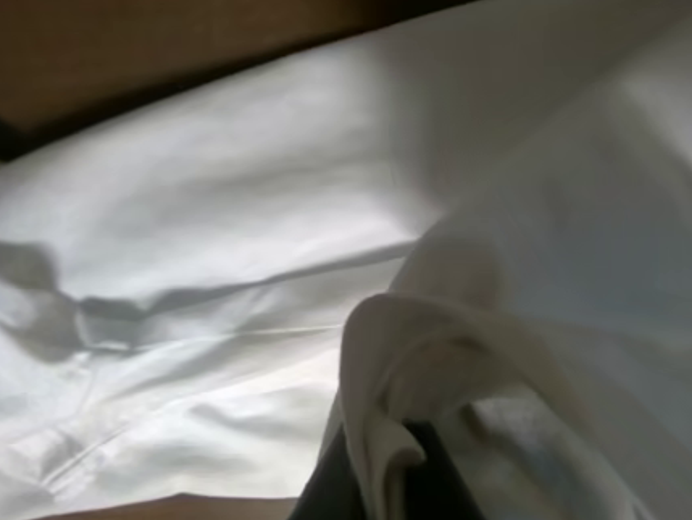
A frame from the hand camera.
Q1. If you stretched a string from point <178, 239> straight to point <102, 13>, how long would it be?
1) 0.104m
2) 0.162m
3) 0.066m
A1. 3

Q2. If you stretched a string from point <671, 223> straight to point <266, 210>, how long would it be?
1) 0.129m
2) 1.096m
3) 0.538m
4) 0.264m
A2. 1

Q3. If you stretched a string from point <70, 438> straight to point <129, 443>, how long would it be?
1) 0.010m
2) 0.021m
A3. 2

